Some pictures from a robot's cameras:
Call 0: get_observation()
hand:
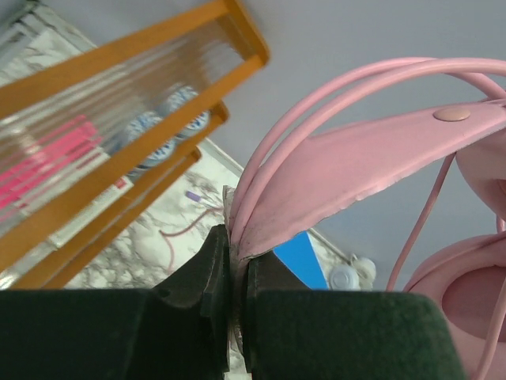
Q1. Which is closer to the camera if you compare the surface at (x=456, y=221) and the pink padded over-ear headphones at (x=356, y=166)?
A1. the pink padded over-ear headphones at (x=356, y=166)

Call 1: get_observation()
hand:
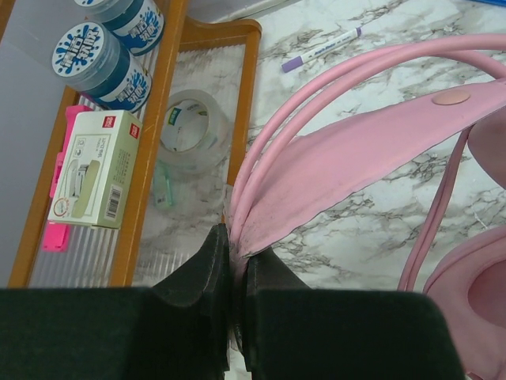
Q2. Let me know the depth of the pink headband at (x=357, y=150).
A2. roughly 110 mm

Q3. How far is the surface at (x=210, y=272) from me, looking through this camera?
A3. roughly 87 mm

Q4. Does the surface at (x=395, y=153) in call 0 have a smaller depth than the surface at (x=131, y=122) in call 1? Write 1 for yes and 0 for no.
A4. 1

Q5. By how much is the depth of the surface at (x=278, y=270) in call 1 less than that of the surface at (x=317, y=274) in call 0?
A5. 794 mm

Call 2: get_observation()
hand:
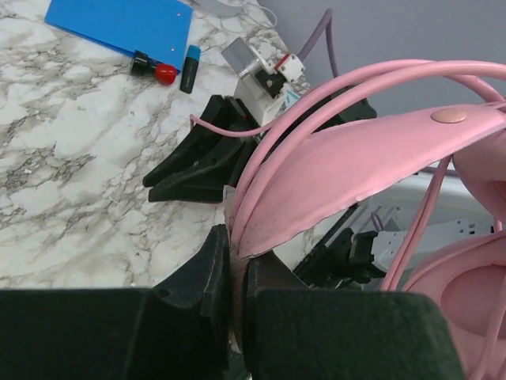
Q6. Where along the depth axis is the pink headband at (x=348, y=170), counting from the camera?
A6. roughly 106 mm

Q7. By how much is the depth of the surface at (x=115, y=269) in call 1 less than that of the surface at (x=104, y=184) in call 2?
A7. 207 mm

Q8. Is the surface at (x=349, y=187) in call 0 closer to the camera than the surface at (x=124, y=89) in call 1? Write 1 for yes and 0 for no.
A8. 1

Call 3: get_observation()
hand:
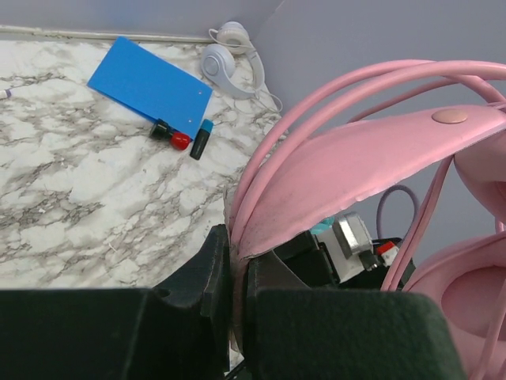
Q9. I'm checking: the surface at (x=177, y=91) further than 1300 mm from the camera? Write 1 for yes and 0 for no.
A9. 0

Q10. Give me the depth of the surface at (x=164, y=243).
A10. roughly 586 mm

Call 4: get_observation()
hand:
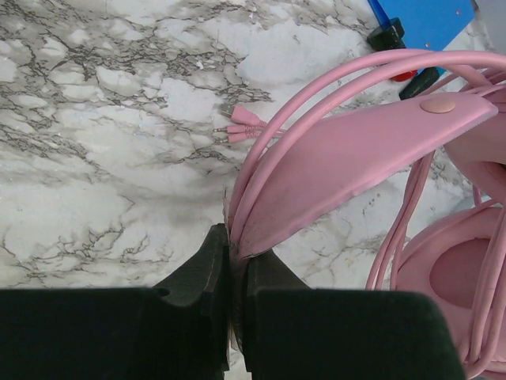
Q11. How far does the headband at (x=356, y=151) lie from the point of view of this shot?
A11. roughly 107 mm

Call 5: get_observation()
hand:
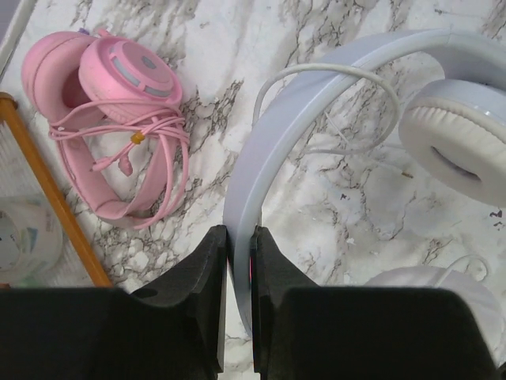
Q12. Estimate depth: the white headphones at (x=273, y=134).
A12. roughly 121 mm

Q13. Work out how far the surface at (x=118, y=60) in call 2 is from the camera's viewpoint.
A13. roughly 554 mm

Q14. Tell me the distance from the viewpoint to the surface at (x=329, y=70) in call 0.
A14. roughly 480 mm

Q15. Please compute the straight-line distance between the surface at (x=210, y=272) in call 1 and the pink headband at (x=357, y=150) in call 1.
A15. roughly 66 mm

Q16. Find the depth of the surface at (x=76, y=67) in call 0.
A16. roughly 266 mm

